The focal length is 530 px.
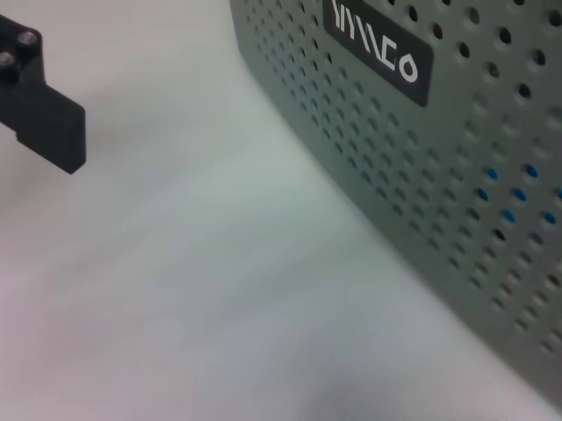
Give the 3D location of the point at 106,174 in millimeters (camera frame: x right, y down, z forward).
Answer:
(-94, -20, 279)

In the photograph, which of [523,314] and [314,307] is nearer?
[523,314]

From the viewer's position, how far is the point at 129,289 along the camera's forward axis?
0.238 metres

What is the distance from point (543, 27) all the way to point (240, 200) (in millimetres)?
172

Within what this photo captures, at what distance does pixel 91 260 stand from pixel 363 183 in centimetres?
13.0

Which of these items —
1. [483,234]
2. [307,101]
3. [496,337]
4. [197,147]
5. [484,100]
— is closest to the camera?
[484,100]

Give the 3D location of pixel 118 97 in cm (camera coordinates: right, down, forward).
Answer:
(-9.8, -6.8, 31.3)

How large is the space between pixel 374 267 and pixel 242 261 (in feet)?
0.195

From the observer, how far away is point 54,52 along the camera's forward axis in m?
0.343

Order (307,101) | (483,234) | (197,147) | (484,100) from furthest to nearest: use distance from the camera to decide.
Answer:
(197,147) > (307,101) > (483,234) > (484,100)

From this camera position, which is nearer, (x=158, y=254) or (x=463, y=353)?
(x=463, y=353)

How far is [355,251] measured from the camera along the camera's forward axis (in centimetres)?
24.2

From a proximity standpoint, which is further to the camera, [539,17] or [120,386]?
[120,386]

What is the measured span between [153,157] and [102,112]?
5.0 centimetres

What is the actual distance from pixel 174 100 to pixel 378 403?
20.0 centimetres

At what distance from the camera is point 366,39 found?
0.172 m

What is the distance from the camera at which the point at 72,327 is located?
22.9 centimetres

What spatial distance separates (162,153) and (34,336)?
0.110 meters

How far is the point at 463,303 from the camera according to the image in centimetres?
20.7

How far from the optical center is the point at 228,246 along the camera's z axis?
0.814ft

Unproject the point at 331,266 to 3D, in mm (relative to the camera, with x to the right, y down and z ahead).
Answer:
(20, 24, 239)

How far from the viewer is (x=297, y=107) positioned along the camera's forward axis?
0.252 meters

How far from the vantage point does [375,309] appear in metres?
0.225
